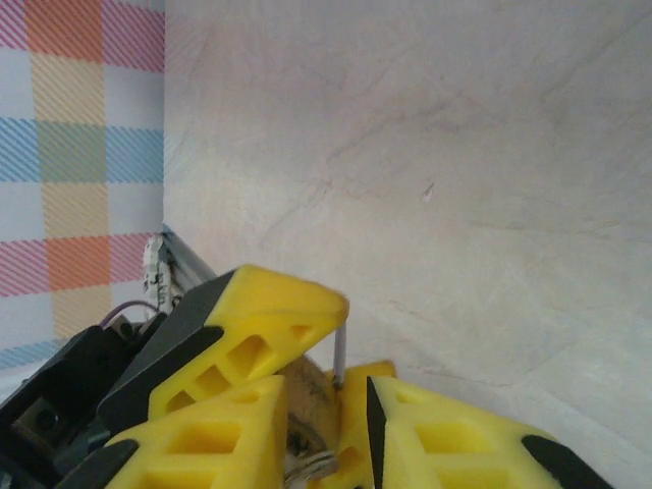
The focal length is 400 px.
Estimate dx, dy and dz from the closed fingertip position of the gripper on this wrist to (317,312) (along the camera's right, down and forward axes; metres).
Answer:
(-0.003, -0.017, 0.019)

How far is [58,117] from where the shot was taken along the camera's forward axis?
1.863ft

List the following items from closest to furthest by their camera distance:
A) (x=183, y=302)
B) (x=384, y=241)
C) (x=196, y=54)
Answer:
(x=183, y=302)
(x=384, y=241)
(x=196, y=54)

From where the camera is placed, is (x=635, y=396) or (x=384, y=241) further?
(x=384, y=241)

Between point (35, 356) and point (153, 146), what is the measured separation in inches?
15.44

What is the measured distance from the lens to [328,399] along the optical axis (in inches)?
4.92

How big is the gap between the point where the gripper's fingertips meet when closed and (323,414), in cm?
2.8

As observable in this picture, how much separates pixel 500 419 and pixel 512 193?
13.8 cm

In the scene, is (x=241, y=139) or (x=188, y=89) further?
(x=188, y=89)

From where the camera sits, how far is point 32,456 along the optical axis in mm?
113

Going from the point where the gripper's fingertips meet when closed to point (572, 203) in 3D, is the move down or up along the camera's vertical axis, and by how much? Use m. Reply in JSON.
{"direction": "up", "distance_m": 0.053}

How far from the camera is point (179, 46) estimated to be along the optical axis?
20.60 inches

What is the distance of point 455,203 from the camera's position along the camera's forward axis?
0.208 meters

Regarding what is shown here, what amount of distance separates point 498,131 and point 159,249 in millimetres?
555

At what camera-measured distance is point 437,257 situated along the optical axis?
0.220 metres

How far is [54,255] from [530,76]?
680mm

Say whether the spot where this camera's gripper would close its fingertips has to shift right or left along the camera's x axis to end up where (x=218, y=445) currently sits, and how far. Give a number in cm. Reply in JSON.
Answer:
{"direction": "left", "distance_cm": 2.0}

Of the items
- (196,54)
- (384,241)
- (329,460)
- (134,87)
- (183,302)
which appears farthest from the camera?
(134,87)

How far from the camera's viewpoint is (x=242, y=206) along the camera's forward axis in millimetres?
410

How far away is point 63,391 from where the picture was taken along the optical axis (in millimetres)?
127

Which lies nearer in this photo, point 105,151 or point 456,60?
point 456,60

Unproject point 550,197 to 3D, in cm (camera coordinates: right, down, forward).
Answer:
(9.8, -2.1, 17.0)

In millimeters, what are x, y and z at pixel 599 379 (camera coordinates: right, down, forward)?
(113, 54, 161)

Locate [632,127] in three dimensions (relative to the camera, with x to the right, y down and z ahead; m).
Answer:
(0.114, -0.043, 0.145)

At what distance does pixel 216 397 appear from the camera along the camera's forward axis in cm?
7.8

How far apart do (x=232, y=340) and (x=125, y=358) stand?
0.203ft

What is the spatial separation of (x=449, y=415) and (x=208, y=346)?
0.064m
